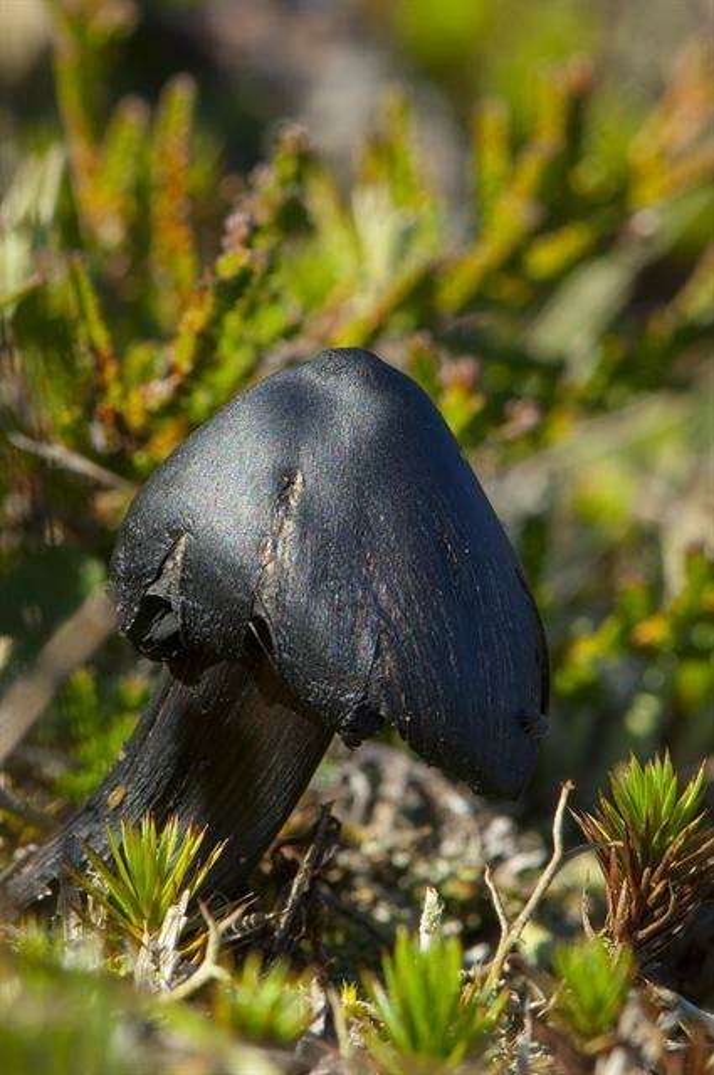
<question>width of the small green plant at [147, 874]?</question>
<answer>12 mm.</answer>
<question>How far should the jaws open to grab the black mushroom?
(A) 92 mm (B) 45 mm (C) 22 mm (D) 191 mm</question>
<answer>B</answer>
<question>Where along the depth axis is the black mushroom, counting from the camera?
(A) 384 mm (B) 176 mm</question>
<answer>B</answer>
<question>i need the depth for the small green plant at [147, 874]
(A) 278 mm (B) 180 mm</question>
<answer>B</answer>
